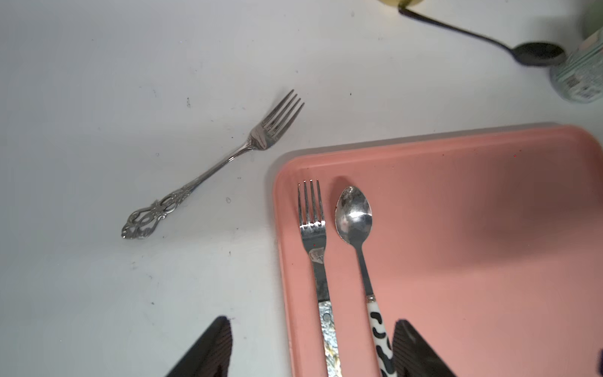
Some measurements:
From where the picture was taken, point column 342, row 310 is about 9 in away.
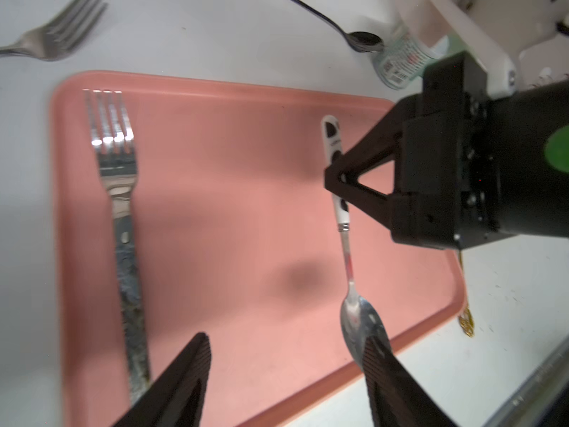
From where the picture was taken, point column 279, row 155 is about 10 in away.
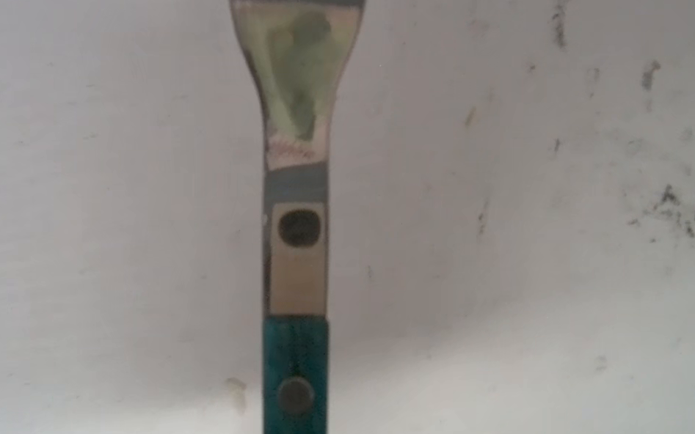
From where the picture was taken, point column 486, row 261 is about 6 in away.
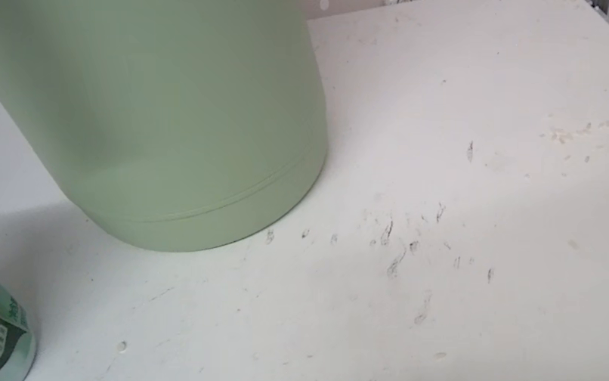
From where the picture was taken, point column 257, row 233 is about 11 in away.
